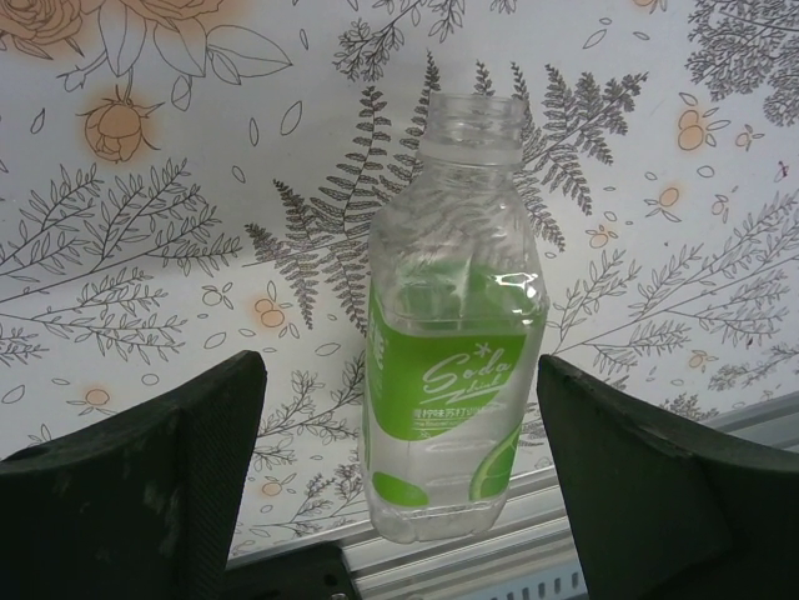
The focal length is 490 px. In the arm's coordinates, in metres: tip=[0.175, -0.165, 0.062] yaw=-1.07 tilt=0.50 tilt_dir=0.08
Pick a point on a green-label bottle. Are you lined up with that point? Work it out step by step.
Green-label bottle: pixel (450, 339)
Going straight down, the gripper lands at: (397, 359)
Error right in the picture ≈ 0.015 m
Error up in the picture ≈ 0.007 m
Picture right, in the arm's axes = (cos(yaw), sin(yaw)) = (cos(-1.07), sin(-1.07)) = (0.480, -0.877)
Picture up, in the arm's axes = (-sin(yaw), cos(yaw)) = (0.877, 0.480)
Move = error right · picture right + error up · picture up = 0.015 · (0.480, -0.877) + 0.007 · (0.877, 0.480) = (0.013, -0.010) m
New position = tip + move = (0.175, -0.165) + (0.013, -0.010) = (0.188, -0.175) m
Length of the move = √(0.013² + (-0.010)²) = 0.016 m
Lined up (within 0.02 m)? 0.016 < 0.02, so yes
